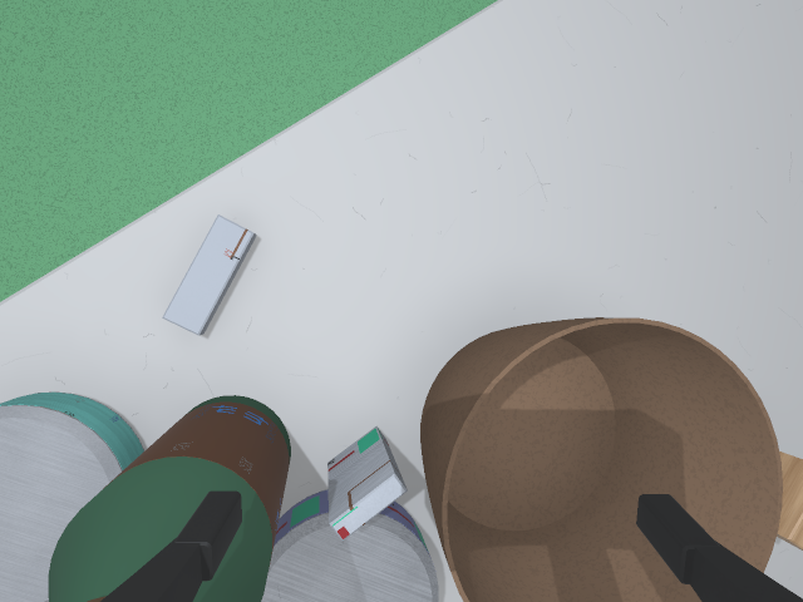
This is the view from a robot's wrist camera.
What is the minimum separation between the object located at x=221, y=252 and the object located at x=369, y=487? 8.8 centimetres.
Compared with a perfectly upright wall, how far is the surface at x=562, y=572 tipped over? 7 degrees.
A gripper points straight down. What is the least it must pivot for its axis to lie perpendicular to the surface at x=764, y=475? 87 degrees.
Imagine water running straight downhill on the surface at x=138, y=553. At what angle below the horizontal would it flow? 62 degrees.
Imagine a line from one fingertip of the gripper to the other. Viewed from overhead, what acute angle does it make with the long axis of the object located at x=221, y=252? 63 degrees.
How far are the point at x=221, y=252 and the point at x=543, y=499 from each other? 20.8 centimetres.
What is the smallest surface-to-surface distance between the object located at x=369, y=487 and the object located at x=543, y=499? 0.9 centimetres.
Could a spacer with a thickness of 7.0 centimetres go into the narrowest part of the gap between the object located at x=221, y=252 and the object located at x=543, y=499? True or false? True.
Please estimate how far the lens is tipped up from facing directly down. 9 degrees.
